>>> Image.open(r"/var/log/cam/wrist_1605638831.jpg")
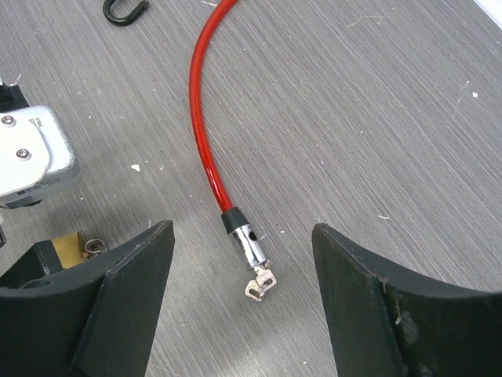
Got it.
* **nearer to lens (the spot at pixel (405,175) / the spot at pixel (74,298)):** spot at pixel (74,298)
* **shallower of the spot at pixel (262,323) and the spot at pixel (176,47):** spot at pixel (262,323)
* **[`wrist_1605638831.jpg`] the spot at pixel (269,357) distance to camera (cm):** 28.7
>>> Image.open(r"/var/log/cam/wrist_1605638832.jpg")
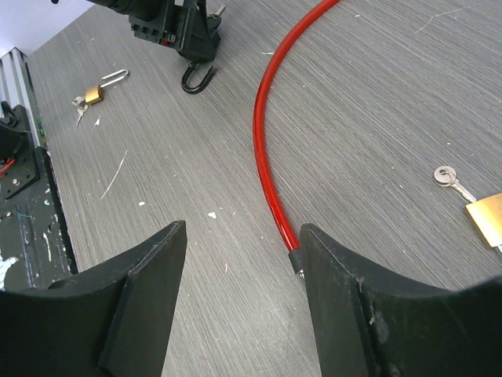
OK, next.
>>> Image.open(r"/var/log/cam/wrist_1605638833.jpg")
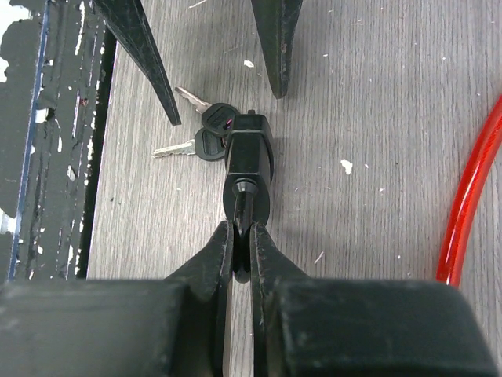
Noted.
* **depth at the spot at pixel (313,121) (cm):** 21.9
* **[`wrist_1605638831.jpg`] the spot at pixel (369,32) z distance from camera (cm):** 40.3
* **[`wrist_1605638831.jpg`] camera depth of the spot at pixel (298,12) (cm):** 40.5
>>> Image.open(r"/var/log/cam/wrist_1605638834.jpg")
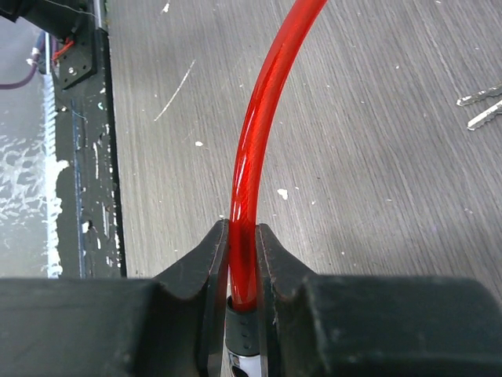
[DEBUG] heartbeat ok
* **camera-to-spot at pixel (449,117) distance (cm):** 21.3
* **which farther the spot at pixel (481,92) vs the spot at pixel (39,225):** spot at pixel (39,225)
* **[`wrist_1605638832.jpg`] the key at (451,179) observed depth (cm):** 28.9
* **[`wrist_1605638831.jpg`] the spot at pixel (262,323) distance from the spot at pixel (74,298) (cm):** 25.8
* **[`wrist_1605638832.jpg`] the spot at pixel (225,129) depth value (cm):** 40.4
